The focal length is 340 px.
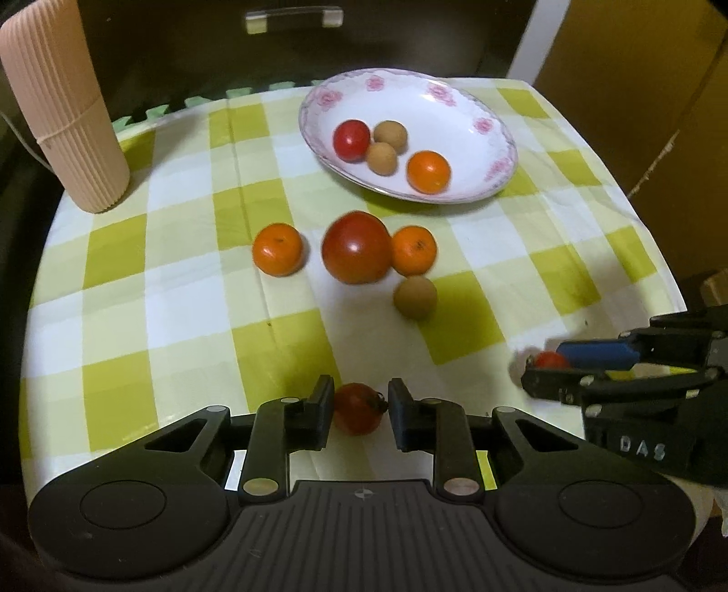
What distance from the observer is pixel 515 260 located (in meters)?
0.241

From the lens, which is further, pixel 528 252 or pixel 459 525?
pixel 528 252

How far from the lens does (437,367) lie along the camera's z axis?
7.93 inches

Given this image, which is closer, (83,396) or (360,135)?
(83,396)

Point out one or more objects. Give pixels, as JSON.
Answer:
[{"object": "dried stem", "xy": [381, 402]}]

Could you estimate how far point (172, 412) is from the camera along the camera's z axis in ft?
0.545

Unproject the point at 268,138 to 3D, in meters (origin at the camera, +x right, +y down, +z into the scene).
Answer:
(-0.082, -0.148, 0.262)

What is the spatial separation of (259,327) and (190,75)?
27.9 centimetres

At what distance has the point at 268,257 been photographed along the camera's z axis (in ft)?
0.637

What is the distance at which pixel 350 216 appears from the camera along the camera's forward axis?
7.65 inches

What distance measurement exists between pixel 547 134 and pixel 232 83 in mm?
356

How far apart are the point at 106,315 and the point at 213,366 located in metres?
0.090

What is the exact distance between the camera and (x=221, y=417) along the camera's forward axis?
0.289 feet

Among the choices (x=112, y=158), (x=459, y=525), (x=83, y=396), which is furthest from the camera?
(x=112, y=158)

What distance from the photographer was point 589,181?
0.966ft

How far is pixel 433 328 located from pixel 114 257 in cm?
23.1

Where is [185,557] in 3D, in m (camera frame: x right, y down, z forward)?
(-0.029, 0.041, 0.039)

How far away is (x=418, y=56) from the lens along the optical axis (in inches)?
11.99
